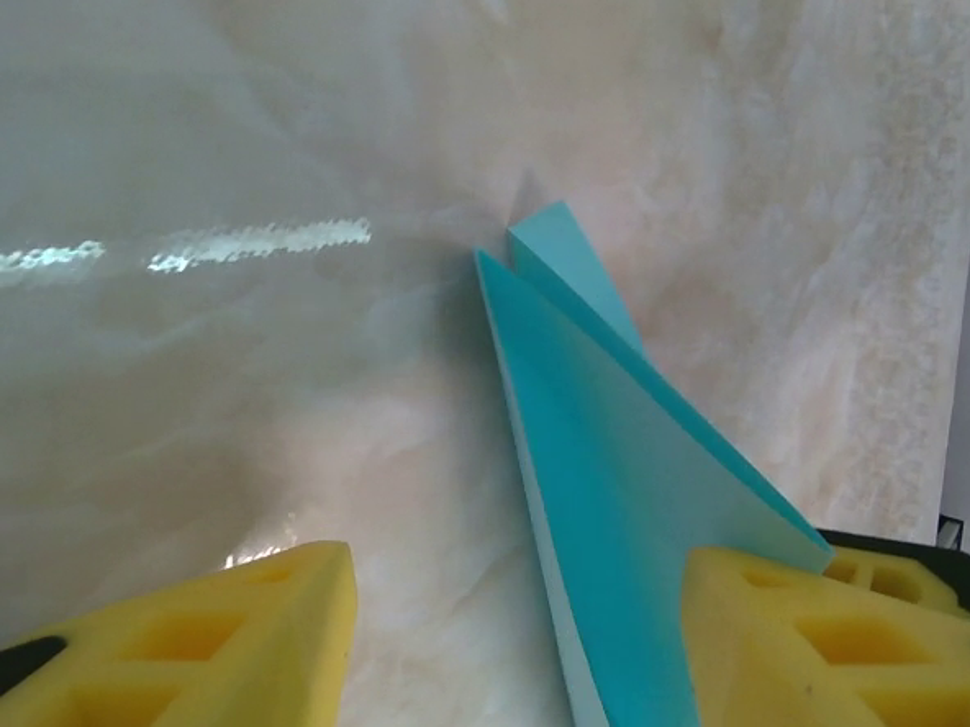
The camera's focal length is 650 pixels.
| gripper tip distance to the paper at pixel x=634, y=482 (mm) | 23 |
